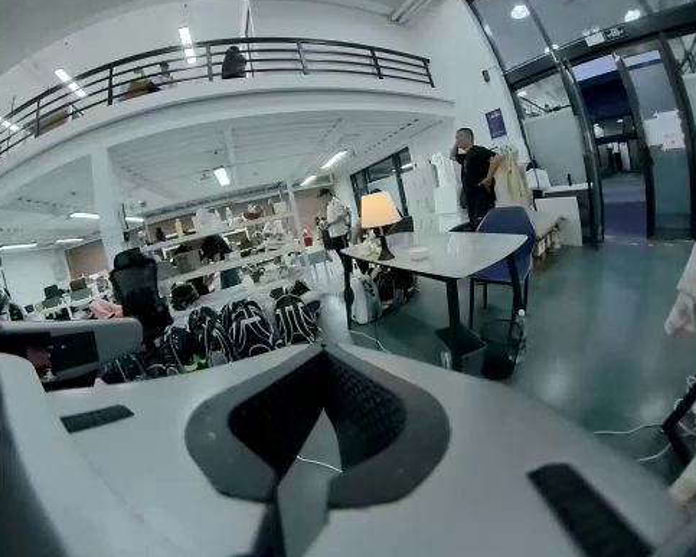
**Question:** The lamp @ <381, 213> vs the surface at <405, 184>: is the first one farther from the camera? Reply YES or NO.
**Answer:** NO

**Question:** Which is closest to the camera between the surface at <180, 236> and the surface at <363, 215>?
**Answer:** The surface at <363, 215>

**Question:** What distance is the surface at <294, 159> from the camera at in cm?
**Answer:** 451 cm

